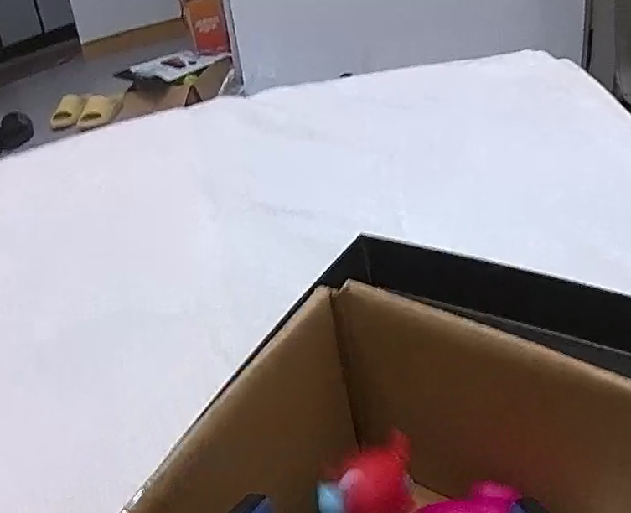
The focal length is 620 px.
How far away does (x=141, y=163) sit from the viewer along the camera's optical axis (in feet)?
1.793

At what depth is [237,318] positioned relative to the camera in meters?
0.355

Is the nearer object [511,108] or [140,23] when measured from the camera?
[511,108]

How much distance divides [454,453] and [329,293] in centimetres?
7.1

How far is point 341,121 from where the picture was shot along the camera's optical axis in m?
0.543

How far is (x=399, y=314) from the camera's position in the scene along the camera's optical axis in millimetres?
187

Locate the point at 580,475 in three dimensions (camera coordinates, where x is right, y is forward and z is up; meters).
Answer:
(0.083, 0.176, -0.068)

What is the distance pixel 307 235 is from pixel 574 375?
266 millimetres

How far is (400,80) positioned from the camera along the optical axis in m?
0.600

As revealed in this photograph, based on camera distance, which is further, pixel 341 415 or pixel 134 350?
pixel 134 350

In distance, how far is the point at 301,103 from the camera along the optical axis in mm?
588

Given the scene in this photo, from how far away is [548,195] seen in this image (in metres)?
0.405

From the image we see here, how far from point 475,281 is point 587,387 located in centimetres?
15.1

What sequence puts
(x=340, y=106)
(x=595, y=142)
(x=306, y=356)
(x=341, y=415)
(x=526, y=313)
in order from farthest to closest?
1. (x=340, y=106)
2. (x=595, y=142)
3. (x=526, y=313)
4. (x=341, y=415)
5. (x=306, y=356)

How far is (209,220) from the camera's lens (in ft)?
1.464

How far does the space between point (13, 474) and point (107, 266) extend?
0.566 ft

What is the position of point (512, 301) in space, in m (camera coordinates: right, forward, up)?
(0.098, 0.300, -0.021)

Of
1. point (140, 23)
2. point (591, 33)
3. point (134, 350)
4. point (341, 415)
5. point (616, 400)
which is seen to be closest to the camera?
point (616, 400)

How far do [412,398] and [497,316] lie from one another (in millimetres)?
124

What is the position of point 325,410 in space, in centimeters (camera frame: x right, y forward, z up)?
(0.3, 21.0, -5.3)

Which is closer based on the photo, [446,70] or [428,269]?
[428,269]

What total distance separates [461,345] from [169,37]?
255.1cm

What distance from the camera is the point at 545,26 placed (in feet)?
4.836
